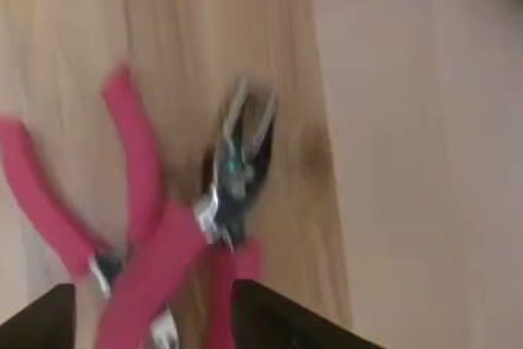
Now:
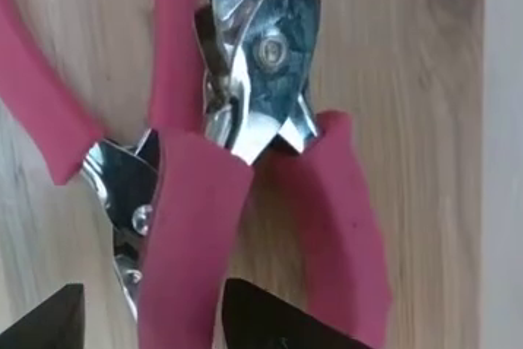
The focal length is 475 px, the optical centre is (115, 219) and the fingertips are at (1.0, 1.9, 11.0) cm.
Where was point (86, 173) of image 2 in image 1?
[90, 270]
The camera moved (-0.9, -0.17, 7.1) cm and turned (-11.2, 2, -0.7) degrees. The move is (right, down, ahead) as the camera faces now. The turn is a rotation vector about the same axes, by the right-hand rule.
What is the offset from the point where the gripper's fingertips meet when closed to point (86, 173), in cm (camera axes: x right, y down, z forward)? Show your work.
In image 1: (90, 270)
Lens distortion: small, but the point shifts too little to triangulate reliably
Estimated depth ≈ 12.1 cm
Right of the camera = (x - centre x) × depth / focal length = (86 - 115) × 12.1 / 475 = -0.7 cm
Down from the camera = (y - centre y) × depth / focal length = (173 - 219) × 12.1 / 475 = -1.2 cm
Offset = (right, down, depth) - fingertips = (-0.7, -1.2, 12.1) - (1.0, 1.9, 11.0) = (-1.7, -3.1, 1.1) cm
If I closed now, would that point be between the fingertips? no
